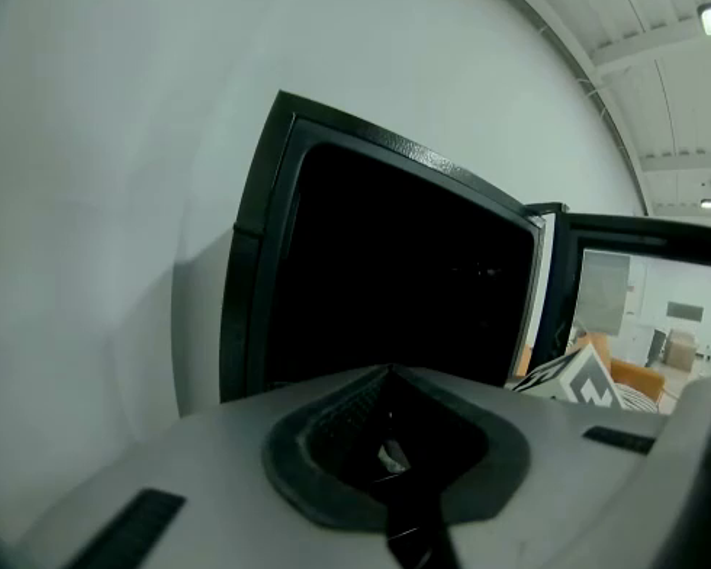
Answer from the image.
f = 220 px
Question: What is the depth value of point <572, 324>? (Unit: inches) Digits only.
Answer: 8.1

Question: What is the depth value of point <216, 230>? (Unit: inches) Digits only.
Answer: 17.1

Question: What is the depth value of point <582, 311>? (Unit: inches) Digits only.
Answer: 8.0

Question: What is the depth value of point <212, 183>? (Unit: inches) Digits only.
Answer: 16.0

Question: What is the depth value of point <263, 103>? (Unit: inches) Digits only.
Answer: 15.6

